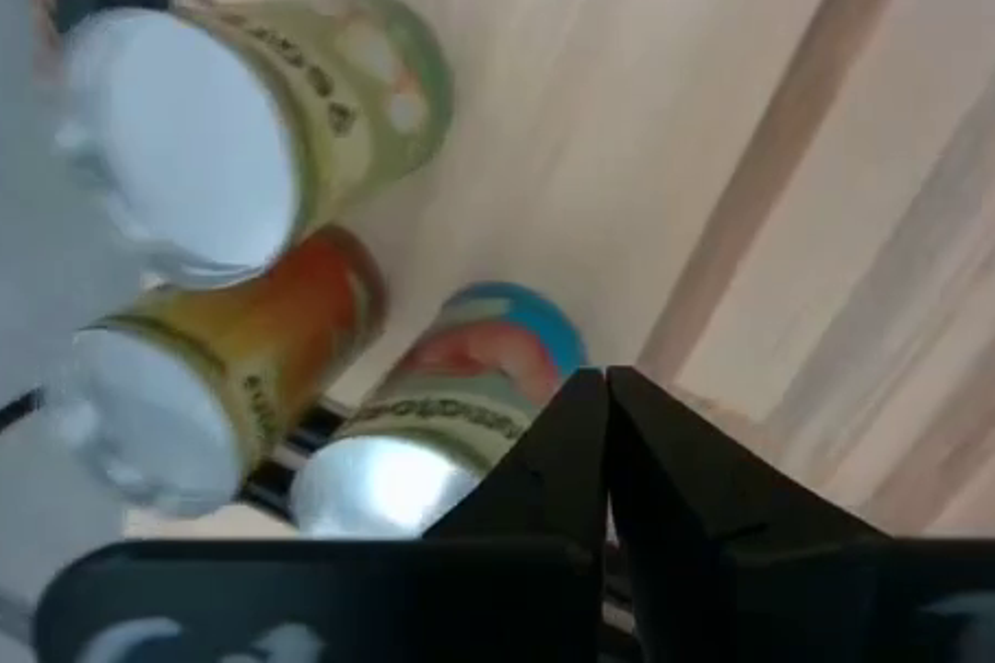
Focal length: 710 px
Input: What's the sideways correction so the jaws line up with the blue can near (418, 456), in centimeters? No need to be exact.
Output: That's 4cm left.
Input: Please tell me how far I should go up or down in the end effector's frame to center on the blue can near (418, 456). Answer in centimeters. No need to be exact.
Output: The gripper's vertical error to the blue can near (418, 456), expressed in its own frame, is 5cm down.
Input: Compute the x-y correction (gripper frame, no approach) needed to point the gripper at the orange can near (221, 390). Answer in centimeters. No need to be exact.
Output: It's 10cm left and 4cm down in the gripper's frame.
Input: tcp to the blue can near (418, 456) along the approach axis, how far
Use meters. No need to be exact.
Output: About 0.07m along the axis.
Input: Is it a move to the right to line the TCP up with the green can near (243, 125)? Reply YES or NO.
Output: NO
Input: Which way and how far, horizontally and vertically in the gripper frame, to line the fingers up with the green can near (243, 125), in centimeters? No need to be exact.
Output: The alignment correction needed for the green can near (243, 125) in the gripper frame is 8cm left and 3cm up.
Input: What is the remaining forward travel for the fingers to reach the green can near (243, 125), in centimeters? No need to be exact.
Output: 6cm or so.
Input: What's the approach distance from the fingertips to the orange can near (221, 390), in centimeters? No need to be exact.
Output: Estimated 8cm.
